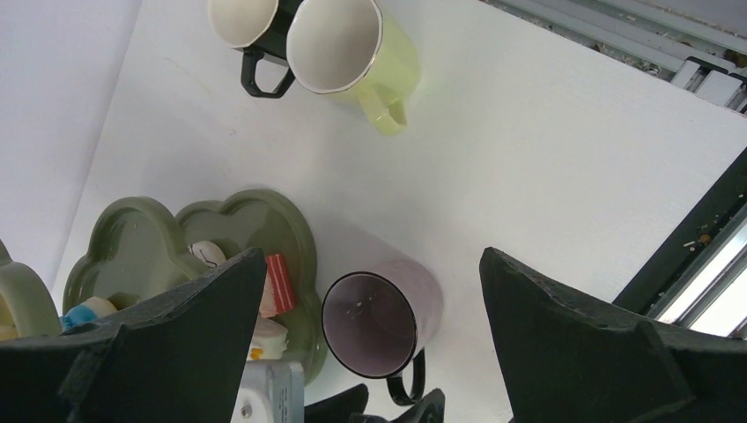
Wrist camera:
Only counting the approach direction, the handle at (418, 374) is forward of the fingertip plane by thirty-one millimetres.
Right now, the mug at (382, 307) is two hundred fifty-five millimetres from the gripper tips.
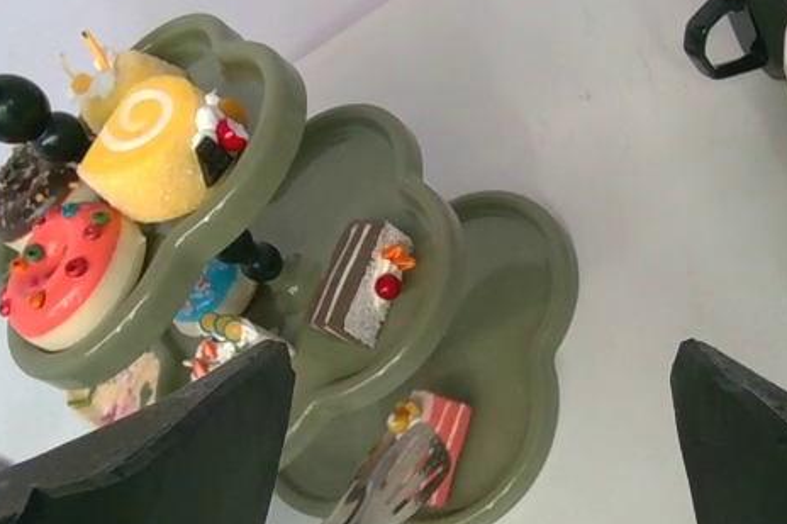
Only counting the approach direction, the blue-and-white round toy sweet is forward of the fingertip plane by one hundred seventy-one millimetres.
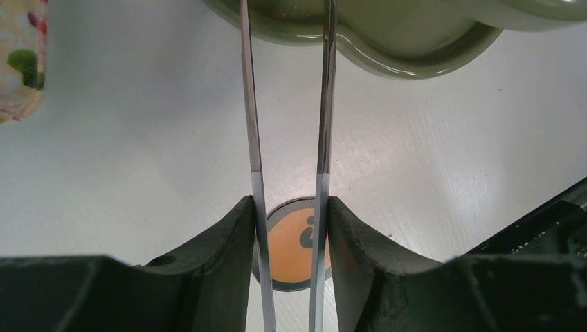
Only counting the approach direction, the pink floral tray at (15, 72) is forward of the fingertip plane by sixty-four millimetres.
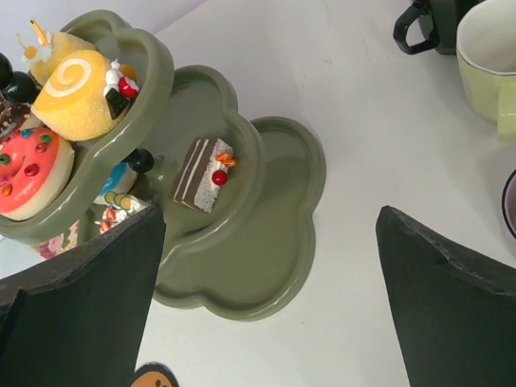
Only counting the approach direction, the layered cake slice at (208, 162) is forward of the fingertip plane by one hundred forty-five millimetres.
